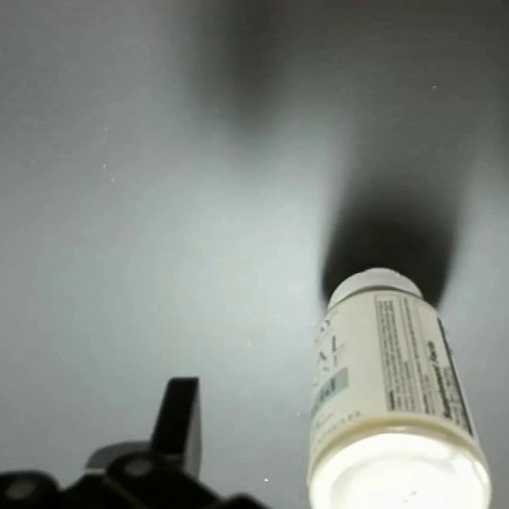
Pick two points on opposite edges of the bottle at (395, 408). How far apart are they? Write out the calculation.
True span ≈ 4.5 cm
Endpoints: (312, 408), (467, 408)
Apparent span = 467 - 312 = 155 px
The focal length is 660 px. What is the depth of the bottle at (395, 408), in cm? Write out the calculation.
Depth = focal length * true span / apparent span = 660 * 4.5 / 155 = 19.2 cm
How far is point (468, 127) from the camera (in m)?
0.24
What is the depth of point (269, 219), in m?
0.26
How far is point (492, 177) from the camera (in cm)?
24.4
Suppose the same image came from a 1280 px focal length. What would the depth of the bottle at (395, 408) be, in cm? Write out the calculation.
Depth = focal length * true span / apparent span = 1280 * 4.5 / 155 = 37.2 cm
